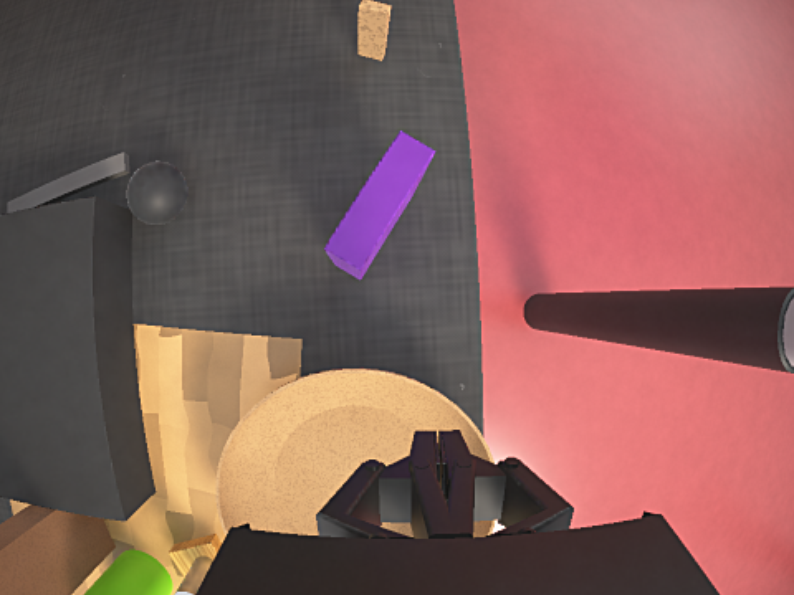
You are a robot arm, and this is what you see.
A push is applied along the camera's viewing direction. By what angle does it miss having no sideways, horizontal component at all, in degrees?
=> 5
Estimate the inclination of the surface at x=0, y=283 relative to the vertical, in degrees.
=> 90
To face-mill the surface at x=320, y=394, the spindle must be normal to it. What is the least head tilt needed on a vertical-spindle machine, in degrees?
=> 39
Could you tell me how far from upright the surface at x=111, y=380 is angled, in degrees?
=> 0
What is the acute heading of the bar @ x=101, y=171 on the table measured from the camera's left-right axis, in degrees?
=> 12
